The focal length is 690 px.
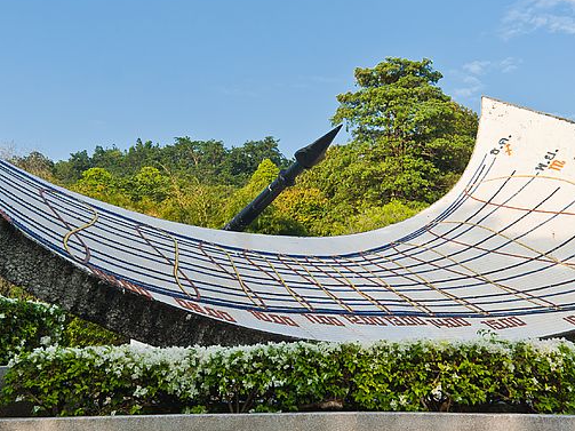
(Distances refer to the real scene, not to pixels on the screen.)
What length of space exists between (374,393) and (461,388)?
0.44 metres

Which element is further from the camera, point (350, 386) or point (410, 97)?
point (410, 97)

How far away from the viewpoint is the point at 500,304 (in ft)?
21.5

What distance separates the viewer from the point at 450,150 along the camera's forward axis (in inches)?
776

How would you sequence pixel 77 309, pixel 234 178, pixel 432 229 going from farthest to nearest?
pixel 234 178, pixel 432 229, pixel 77 309

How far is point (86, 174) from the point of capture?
2674 cm

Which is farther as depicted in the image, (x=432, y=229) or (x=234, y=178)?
(x=234, y=178)

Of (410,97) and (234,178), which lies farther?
(234,178)

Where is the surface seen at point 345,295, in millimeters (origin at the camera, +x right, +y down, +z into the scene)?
(500, 688, 5947)

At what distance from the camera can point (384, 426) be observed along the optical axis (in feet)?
10.1

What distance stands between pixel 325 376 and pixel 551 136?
24.7ft

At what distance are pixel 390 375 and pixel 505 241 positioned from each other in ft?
17.4

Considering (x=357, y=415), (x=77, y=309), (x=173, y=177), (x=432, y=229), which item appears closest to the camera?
(x=357, y=415)

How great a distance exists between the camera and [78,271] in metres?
4.02

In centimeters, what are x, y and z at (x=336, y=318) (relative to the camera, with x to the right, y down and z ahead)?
(38, 80, 539)

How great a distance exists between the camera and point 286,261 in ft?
21.2

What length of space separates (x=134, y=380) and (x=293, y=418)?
0.83 meters

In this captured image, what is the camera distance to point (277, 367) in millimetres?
3427

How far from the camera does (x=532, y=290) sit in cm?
697

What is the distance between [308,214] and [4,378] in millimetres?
16795

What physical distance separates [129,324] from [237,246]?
227 centimetres

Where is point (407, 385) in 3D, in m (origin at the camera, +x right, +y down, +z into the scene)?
(0.59, 0.84, 3.42)

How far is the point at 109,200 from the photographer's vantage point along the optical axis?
67.3 ft
